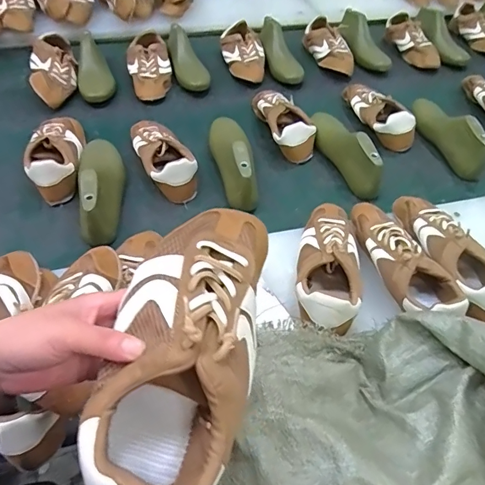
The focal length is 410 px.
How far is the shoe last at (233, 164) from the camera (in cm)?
85.0
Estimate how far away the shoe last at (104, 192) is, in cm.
77.8
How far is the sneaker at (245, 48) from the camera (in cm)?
116.0
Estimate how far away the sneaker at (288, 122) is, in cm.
95.7
